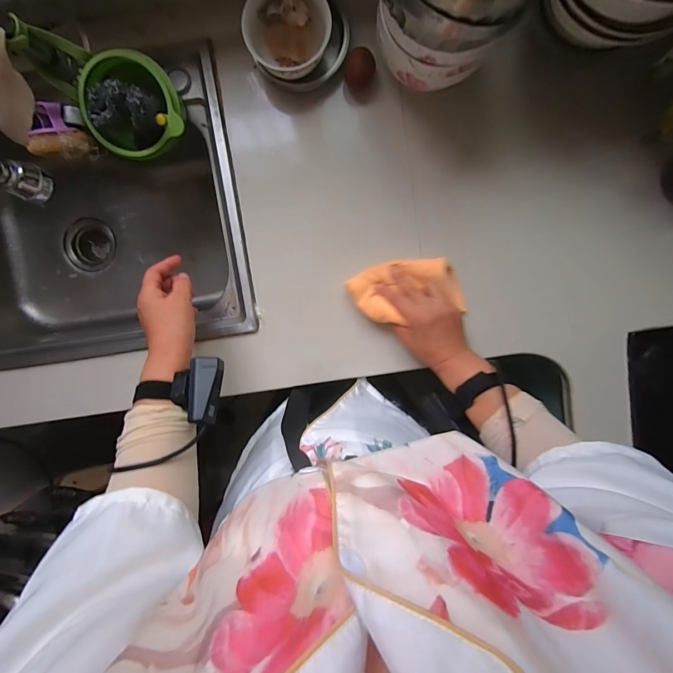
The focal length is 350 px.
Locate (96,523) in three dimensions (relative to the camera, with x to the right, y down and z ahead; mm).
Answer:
(-192, 149, 282)

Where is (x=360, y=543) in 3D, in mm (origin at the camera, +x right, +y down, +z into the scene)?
(13, 115, 203)

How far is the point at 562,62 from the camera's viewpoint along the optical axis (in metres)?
0.479

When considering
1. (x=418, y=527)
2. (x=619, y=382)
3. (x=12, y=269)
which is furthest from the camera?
(x=12, y=269)

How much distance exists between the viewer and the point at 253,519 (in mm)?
244

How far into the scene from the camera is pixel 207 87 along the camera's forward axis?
1.618 feet

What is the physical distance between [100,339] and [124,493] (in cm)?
58.1

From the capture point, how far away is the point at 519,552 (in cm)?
22.0

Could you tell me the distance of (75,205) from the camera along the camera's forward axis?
0.699 m

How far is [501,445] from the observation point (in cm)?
40.0

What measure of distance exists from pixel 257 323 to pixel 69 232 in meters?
0.501

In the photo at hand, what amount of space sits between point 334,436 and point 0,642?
0.951 feet

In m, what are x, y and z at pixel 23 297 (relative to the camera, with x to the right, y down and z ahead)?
(-0.656, -0.084, 0.713)

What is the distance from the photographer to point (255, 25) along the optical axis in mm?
451

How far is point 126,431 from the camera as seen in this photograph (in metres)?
0.353

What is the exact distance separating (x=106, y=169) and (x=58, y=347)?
37.9cm

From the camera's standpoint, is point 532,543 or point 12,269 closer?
point 532,543

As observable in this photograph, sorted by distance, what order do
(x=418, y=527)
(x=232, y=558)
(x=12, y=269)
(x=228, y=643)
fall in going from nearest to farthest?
1. (x=228, y=643)
2. (x=418, y=527)
3. (x=232, y=558)
4. (x=12, y=269)

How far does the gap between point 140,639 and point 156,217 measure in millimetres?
703

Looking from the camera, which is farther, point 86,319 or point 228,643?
point 86,319

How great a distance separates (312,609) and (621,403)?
62.1cm

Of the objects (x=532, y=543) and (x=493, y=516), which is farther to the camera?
(x=493, y=516)

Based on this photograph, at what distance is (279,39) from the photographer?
46.7cm
